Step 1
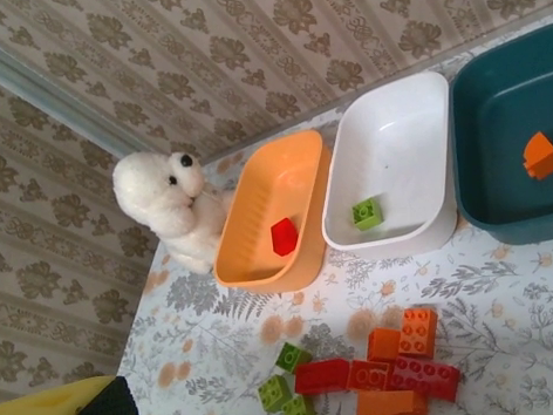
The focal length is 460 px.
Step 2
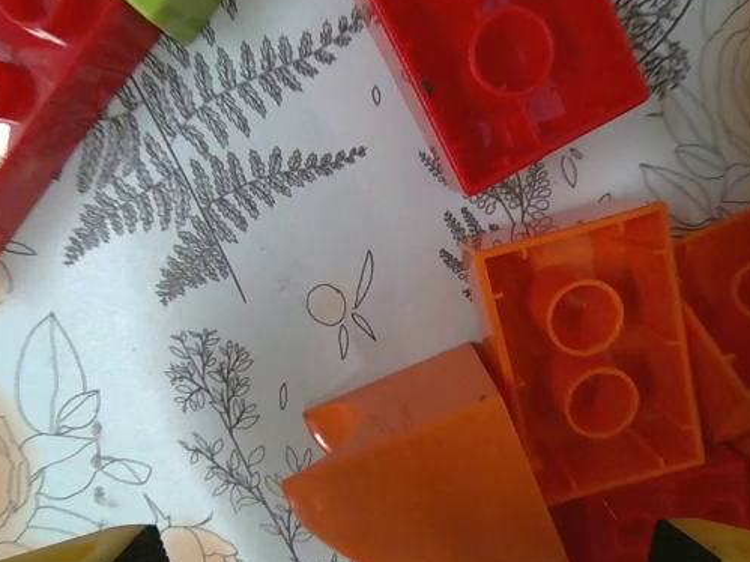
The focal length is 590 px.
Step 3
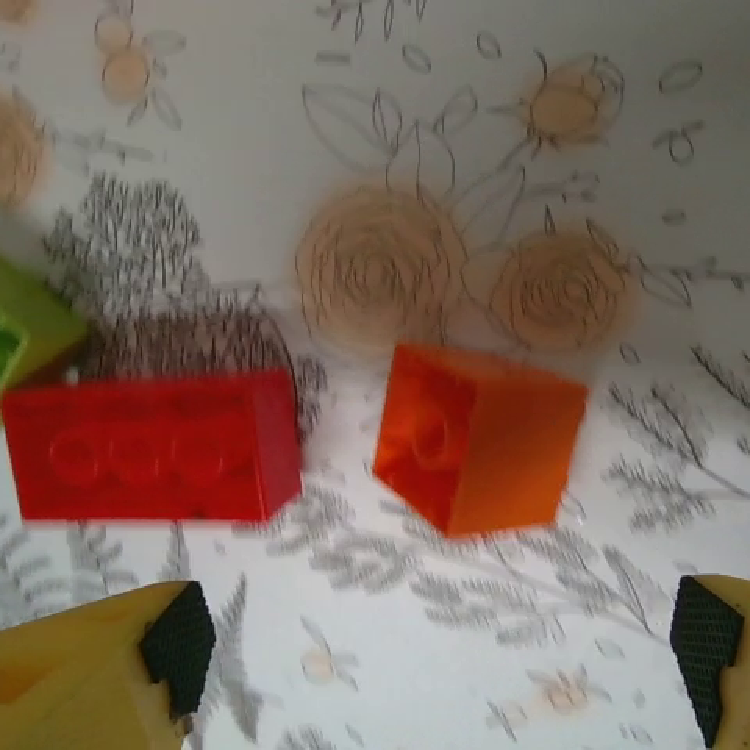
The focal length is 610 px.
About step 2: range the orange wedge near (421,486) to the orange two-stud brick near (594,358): 4 centimeters
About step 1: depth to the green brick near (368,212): 59 centimeters
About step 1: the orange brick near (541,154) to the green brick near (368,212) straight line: 22 centimeters
